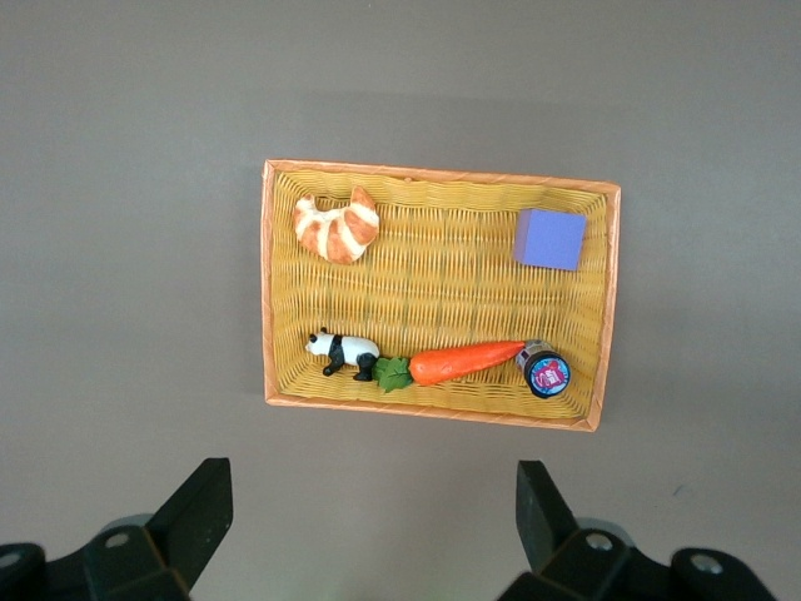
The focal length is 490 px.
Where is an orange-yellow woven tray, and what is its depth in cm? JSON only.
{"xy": [441, 282], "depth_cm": 60.4}
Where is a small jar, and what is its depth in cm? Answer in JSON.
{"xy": [546, 372], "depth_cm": 52.7}
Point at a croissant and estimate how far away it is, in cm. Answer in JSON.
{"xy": [338, 234], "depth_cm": 55.7}
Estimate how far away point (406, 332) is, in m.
0.61
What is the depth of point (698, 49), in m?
0.56
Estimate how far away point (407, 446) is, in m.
0.64
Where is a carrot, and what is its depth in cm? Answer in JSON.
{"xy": [446, 363], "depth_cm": 59.0}
